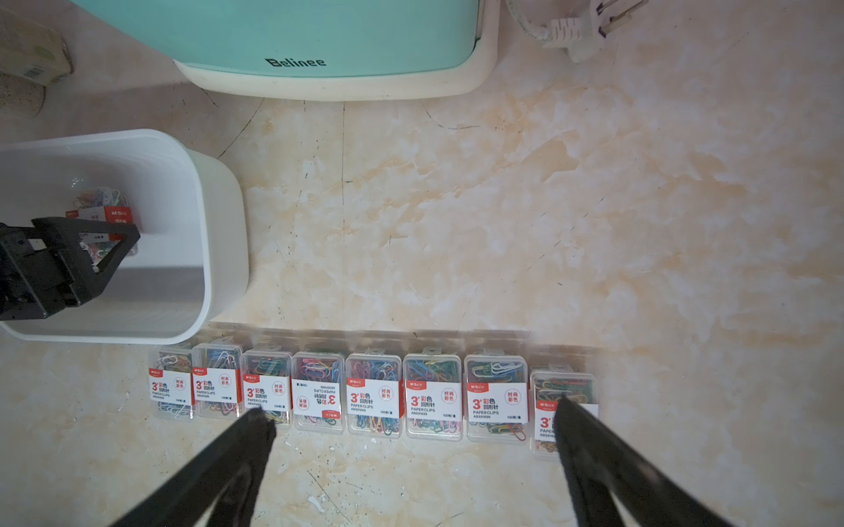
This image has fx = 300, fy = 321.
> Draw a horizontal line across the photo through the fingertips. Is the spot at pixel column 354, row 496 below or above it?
below
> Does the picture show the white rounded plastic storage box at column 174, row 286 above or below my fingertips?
above
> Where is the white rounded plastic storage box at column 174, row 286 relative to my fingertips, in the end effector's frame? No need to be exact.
10 in left, 3 in down, 8 in forward
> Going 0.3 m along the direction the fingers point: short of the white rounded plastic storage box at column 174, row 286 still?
no
